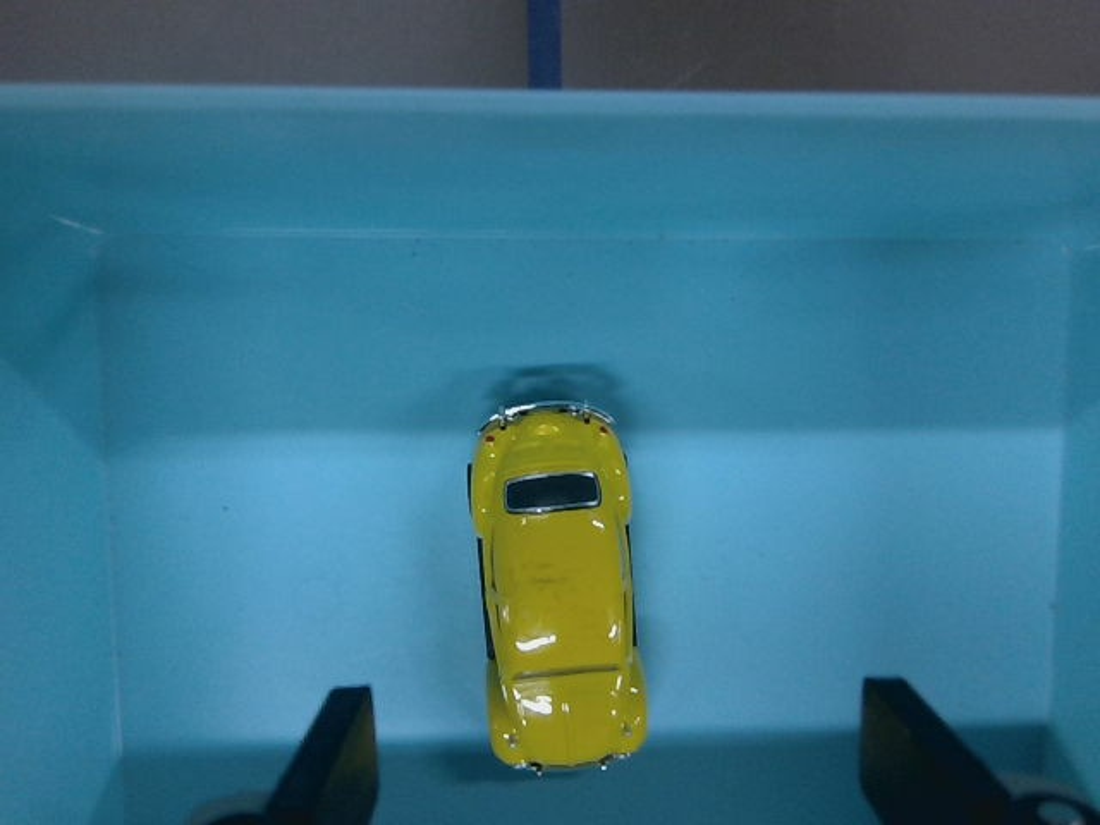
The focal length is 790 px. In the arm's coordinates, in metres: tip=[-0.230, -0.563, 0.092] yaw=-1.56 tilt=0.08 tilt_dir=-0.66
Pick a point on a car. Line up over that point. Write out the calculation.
Car: pixel (552, 635)
Spot straight below the gripper: (590, 627)
Offset right in the picture ≈ -0.011 m
Offset up in the picture ≈ -0.002 m
Picture right, in the arm's axes = (cos(yaw), sin(yaw)) = (cos(-1.56), sin(-1.56)) = (0.011, -1.000)
Picture up, in the arm's axes = (-sin(yaw), cos(yaw)) = (1.000, 0.011)
Move = offset right × picture right + offset up × picture up = -0.011 × (0.011, -1.000) + (-0.002) × (1.000, 0.011) = (-0.002, 0.011) m
Target = tip + move = (-0.230, -0.563) + (-0.002, 0.011) = (-0.232, -0.552) m
Length of the move = √((-0.002)² + 0.011²) = 0.011 m
Lined up already (within 0.02 m)? 0.011 < 0.02, so yes
